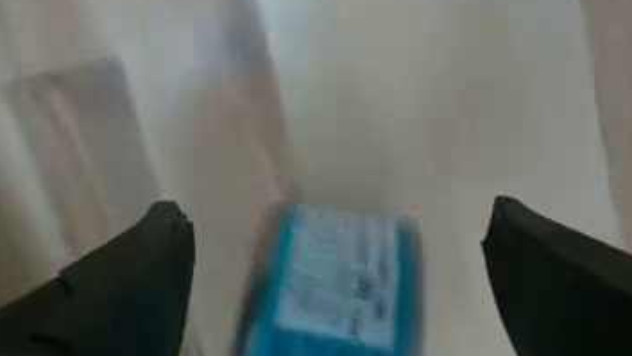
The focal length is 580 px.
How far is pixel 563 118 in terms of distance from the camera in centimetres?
16.8

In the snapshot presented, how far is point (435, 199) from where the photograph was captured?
0.176 metres

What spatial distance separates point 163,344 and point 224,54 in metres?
0.099

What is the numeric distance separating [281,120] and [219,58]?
2.6 centimetres

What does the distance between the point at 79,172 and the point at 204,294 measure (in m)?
0.055

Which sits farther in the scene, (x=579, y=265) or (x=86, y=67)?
(x=86, y=67)

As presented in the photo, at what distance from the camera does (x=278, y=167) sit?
0.573 feet

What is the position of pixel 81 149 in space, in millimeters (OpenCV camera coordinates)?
(-73, -9, 175)

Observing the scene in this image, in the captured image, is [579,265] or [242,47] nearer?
[579,265]

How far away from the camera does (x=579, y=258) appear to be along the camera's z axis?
0.271 ft

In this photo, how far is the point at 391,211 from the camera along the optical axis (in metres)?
0.177

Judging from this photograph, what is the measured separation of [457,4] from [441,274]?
81 mm

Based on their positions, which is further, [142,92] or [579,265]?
[142,92]

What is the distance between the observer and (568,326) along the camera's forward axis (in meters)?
0.083

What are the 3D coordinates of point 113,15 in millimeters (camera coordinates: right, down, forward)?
(-60, -48, 164)

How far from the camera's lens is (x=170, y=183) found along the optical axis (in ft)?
0.581

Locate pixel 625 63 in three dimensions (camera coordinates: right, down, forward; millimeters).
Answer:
(86, -32, 164)

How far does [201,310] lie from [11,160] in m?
0.076

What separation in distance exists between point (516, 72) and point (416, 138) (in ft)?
0.110

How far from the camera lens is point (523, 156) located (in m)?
0.172

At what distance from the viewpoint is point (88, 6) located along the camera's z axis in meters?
0.163
